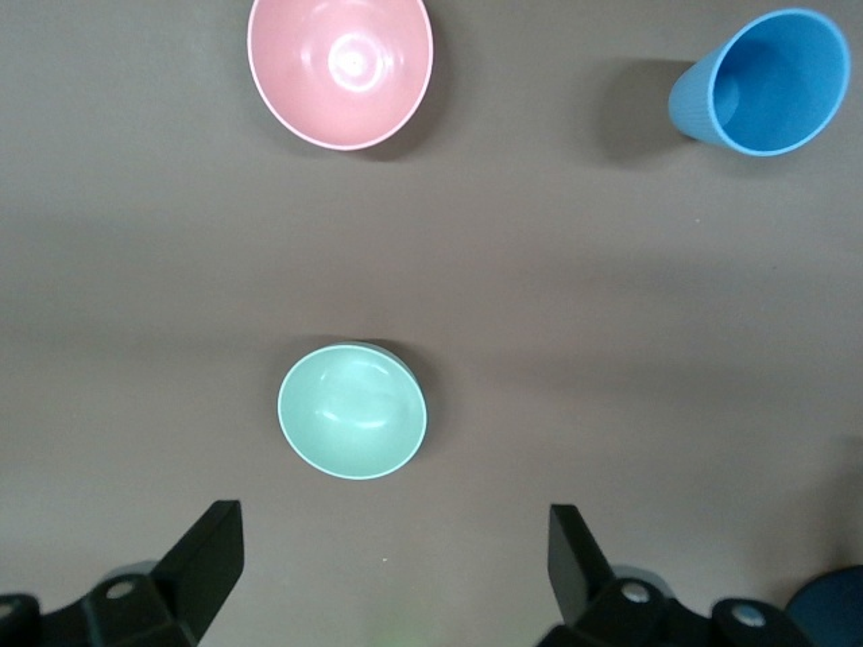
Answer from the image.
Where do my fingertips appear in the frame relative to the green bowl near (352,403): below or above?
Below.
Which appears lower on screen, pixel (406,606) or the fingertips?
Pixel (406,606).
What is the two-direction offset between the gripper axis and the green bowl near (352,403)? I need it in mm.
Left 67 millimeters, then down 58 millimeters.
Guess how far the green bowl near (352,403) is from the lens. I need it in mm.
516 millimeters.
